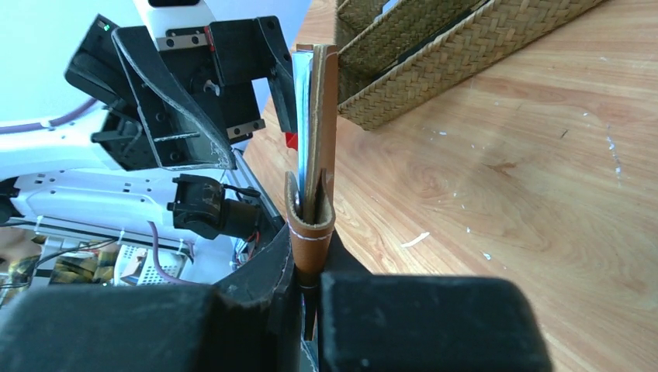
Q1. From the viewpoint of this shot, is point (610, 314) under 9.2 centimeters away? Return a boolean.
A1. False

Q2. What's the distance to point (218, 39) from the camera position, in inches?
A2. I'd say 10 inches.

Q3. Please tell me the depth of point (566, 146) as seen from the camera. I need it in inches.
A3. Around 9 inches.

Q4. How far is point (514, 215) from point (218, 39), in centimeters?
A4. Looks like 27 centimeters.

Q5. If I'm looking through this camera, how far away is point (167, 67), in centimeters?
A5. It's 22 centimeters away.

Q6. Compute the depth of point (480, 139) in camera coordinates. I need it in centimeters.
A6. Close to 29 centimeters.

